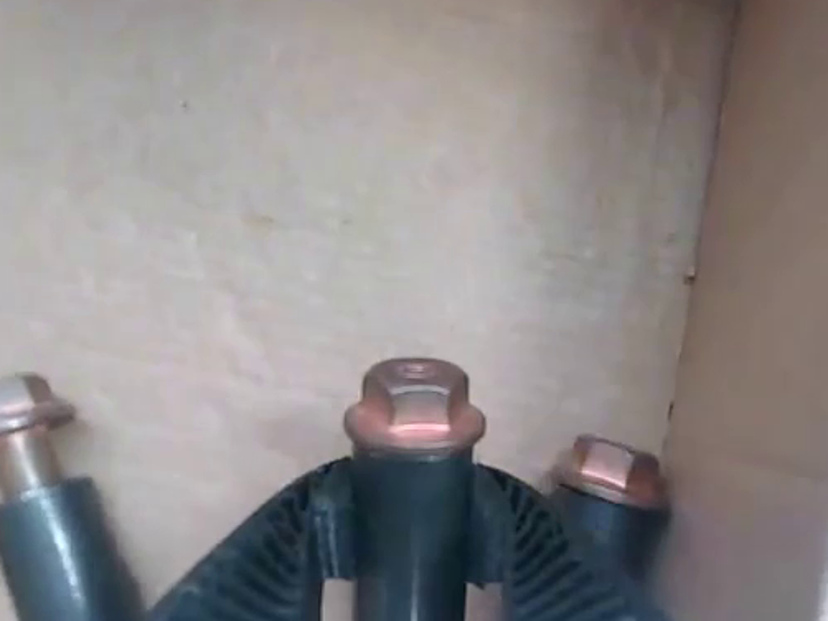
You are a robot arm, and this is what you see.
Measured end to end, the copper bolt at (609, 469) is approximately 0.021 m.
